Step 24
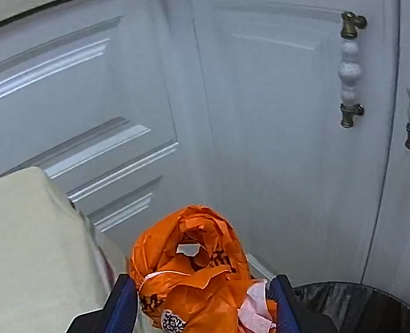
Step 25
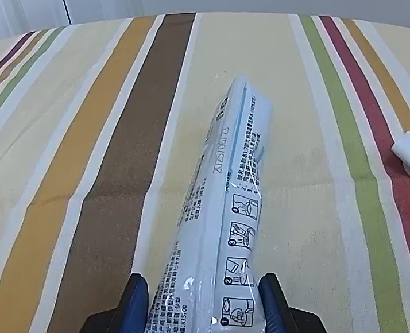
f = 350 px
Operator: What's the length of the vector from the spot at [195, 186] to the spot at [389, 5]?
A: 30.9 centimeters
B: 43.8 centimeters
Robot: B: 43.8 centimeters
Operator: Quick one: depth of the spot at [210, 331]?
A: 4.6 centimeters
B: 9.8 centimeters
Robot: B: 9.8 centimeters
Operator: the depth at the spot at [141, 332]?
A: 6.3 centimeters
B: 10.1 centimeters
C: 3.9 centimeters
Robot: B: 10.1 centimeters
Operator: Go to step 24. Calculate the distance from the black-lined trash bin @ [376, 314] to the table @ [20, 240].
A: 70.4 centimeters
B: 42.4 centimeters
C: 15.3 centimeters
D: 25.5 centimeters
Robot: B: 42.4 centimeters
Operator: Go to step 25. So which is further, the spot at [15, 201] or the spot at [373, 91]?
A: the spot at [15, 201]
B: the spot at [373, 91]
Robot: B: the spot at [373, 91]
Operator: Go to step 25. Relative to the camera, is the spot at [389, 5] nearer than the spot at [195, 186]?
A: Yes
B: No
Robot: B: No
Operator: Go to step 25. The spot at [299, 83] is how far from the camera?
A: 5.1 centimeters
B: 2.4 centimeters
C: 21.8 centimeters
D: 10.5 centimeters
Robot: C: 21.8 centimeters
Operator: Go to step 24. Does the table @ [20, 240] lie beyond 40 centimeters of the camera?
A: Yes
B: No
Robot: B: No
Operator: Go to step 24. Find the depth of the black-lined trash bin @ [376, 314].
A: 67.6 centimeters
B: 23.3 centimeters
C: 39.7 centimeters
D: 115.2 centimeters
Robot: C: 39.7 centimeters
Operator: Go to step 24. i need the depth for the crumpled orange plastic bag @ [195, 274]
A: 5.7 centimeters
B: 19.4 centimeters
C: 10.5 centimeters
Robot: C: 10.5 centimeters
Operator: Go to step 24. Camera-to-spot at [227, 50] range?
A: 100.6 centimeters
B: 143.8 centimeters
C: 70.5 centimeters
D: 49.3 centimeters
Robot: D: 49.3 centimeters
